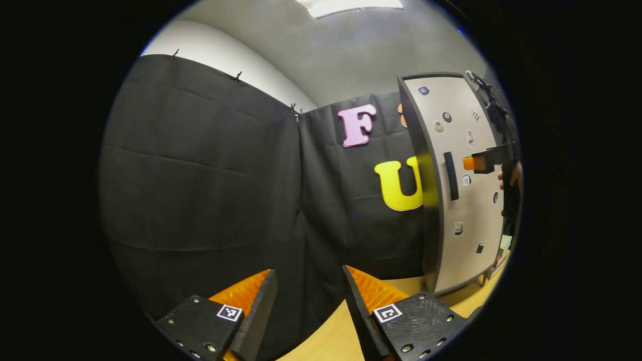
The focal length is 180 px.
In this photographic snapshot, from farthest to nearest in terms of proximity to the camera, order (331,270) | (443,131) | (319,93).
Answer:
(319,93) > (331,270) > (443,131)

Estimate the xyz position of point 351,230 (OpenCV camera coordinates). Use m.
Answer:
(0.184, 0.336, 1.008)

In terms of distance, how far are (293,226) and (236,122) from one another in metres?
0.864

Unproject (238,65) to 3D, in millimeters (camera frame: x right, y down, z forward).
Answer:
(-873, -1458, 1398)

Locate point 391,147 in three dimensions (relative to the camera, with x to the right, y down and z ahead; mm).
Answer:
(436, -231, 1014)

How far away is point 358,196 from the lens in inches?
40.85

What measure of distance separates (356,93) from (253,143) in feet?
8.432

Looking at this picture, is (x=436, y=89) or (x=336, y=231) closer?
(x=436, y=89)

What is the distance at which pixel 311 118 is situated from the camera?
145.0cm

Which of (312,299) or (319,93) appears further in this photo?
(319,93)

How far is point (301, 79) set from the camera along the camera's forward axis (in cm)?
249.9

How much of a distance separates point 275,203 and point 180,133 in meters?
0.739

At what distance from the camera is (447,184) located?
46.1 centimetres

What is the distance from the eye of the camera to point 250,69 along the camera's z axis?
1.569 metres

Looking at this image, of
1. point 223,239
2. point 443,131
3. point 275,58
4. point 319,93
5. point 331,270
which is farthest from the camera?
point 319,93

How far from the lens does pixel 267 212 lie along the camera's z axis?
101.7cm

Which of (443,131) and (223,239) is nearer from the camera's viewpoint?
(443,131)

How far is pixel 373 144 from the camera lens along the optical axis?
108.0 cm

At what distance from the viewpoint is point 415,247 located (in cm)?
83.9

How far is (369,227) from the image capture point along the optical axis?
0.960 metres

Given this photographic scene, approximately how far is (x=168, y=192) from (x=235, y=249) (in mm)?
460

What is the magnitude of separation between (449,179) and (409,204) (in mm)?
471

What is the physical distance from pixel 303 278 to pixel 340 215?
1.883 ft
